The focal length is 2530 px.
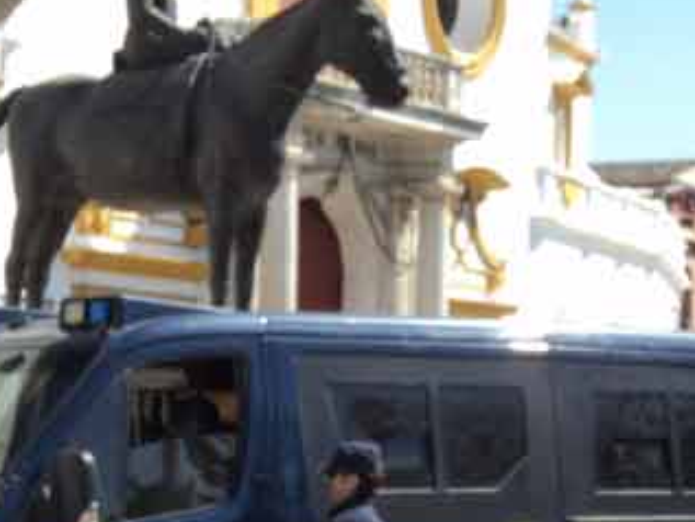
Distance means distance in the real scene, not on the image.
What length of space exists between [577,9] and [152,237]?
1735 cm

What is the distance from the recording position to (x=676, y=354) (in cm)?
1184

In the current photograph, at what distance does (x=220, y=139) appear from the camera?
1603 centimetres

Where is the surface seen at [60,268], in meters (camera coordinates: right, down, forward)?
(-3.34, 0.09, 29.45)

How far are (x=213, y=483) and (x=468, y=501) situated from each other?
48.5 inches

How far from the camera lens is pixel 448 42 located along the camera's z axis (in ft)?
123

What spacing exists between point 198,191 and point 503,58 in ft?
73.3

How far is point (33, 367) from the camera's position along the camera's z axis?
34.0ft

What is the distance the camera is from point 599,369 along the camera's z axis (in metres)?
11.5

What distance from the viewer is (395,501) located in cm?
1081

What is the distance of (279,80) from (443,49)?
21028mm

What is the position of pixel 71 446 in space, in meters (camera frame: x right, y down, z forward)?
(-1.09, 0.73, 10.00)

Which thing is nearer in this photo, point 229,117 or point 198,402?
point 198,402

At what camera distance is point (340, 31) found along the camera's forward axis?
15.9 metres

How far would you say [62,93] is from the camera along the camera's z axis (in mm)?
17411

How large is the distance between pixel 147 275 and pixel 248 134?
15009 mm

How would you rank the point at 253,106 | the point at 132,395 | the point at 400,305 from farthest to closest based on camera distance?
the point at 400,305, the point at 253,106, the point at 132,395

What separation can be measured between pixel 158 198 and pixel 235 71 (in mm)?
1182

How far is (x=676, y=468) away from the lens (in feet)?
38.6

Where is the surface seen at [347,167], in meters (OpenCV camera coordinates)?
(0.00, -1.23, 33.49)

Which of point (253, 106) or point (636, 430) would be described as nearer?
point (636, 430)

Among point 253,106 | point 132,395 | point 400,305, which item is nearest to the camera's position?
point 132,395
